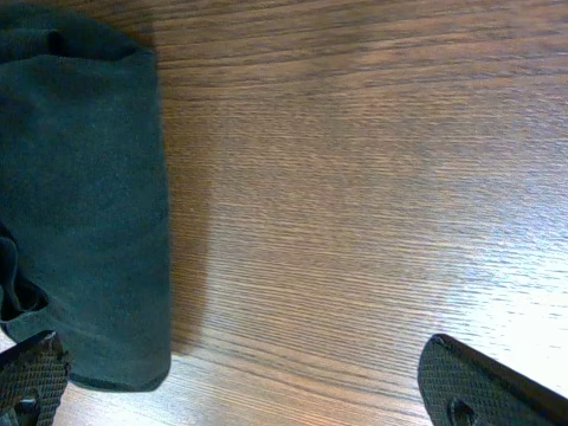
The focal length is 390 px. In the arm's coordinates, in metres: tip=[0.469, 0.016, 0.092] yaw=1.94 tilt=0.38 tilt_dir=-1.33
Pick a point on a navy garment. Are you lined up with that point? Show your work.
Navy garment: at (18, 213)
Going straight down, the gripper lands at: (321, 214)
Offset right in the picture ≈ -0.143 m
Offset up in the picture ≈ -0.005 m
Picture right, in the arm's axes = (cos(yaw), sin(yaw)) = (cos(1.94), sin(1.94)) = (-0.361, 0.933)
Picture up, in the arm's axes = (-sin(yaw), cos(yaw)) = (-0.933, -0.361)
Move = offset right × picture right + offset up × picture up = -0.143 × (-0.361, 0.933) + (-0.005) × (-0.933, -0.361) = (0.056, -0.132) m
Target = tip + move = (0.469, 0.016) + (0.056, -0.132) = (0.525, -0.116) m
Length of the move = √(0.056² + (-0.132)²) = 0.143 m
Lined up (within 0.02 m)? 0.143 ≥ 0.02, so no
